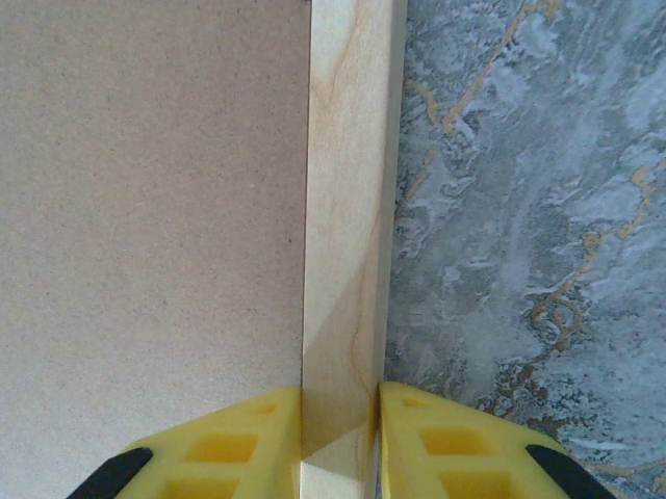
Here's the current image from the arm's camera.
[INFO] viewer distance to the board at (357, 49): 8 centimeters.
[INFO] the board at (357, 49) offset above or below gripper aim (wrist camera): 7 centimeters up.
